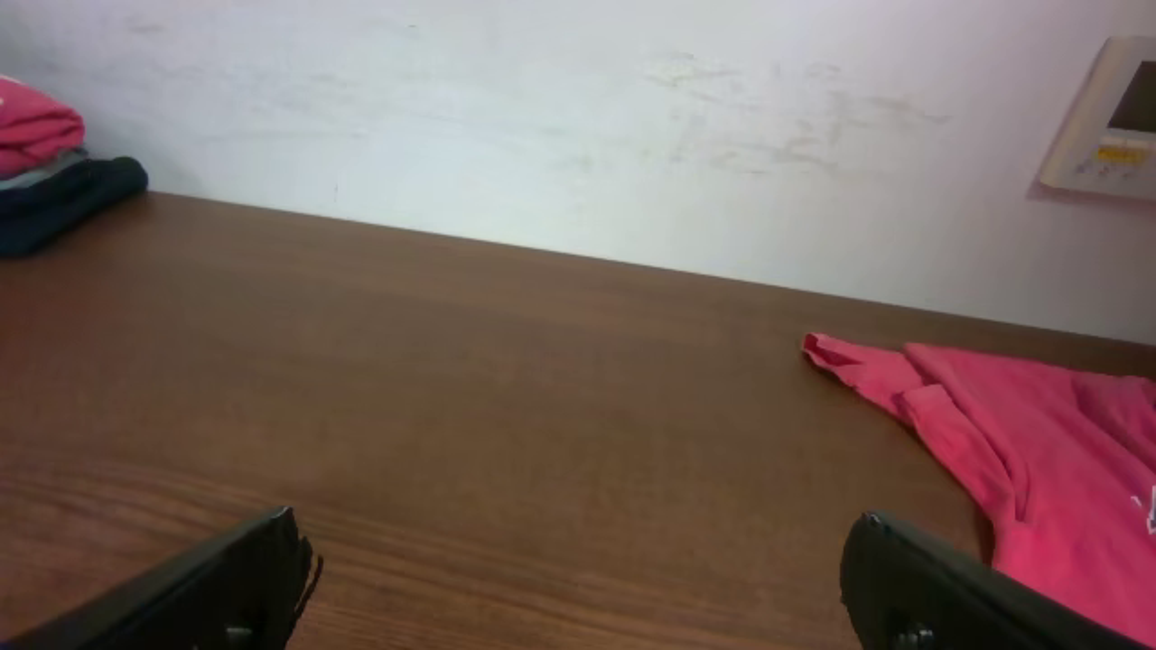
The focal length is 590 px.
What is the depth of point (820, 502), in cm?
34.5
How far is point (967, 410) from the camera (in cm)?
41.5
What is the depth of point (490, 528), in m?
0.305
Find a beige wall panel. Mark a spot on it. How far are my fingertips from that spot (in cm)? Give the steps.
Where the fingertips would meet: at (571, 538), depth ~ 9.5 cm
Beige wall panel: at (1106, 116), depth ~ 48.6 cm
Ahead = object depth - fingertip depth = 48.6 - 9.5 = 39.1 cm
Right of the fingertips ~ 44.6 cm
Down from the fingertips ~ -20.7 cm
Distance = sqrt(ahead**2 + right**2 + down**2) = sqrt(39.1**2 + 44.6**2 + (-20.7)**2) = 62.8 cm
